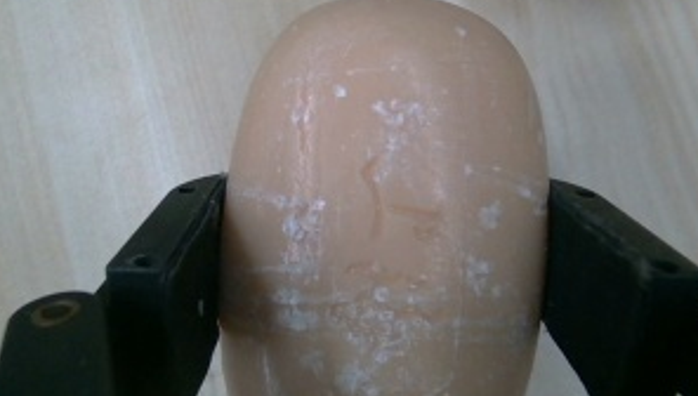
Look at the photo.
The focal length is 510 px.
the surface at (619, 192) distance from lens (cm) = 15
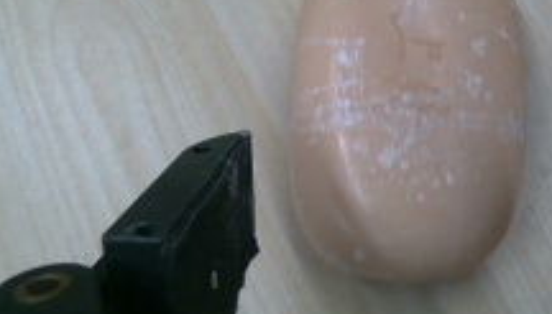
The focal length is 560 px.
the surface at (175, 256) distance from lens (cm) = 7
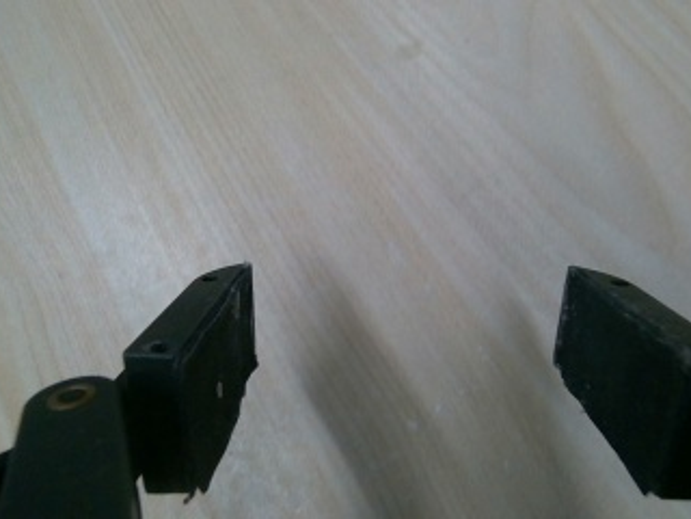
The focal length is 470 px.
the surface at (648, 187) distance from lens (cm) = 12
